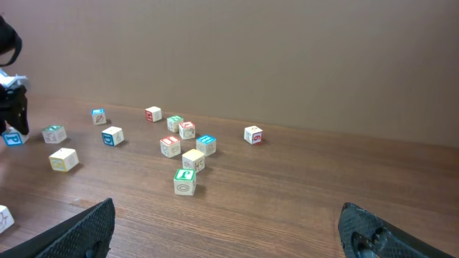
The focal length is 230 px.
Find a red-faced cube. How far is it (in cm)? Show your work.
Position in the image: (252, 132)
Endpoints: (253, 126), (253, 144)
Apparent size = 144 - 126 = 18 px
True size ≈ 4.0 cm
Distance = focal length * true size / apparent size = 230 * 4.0 / 18 = 51.1 cm
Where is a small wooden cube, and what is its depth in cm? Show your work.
Position in the image: (64, 160)
Endpoints: (60, 149), (67, 171)
Apparent size = sqrt((67 - 60)^2 + (171 - 149)^2) = 23 px
True size ≈ 4.2 cm
Distance = focal length * true size / apparent size = 230 * 4.2 / 23 = 42.0 cm
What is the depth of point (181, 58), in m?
0.611
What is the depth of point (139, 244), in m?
0.284
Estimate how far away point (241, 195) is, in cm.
37.1
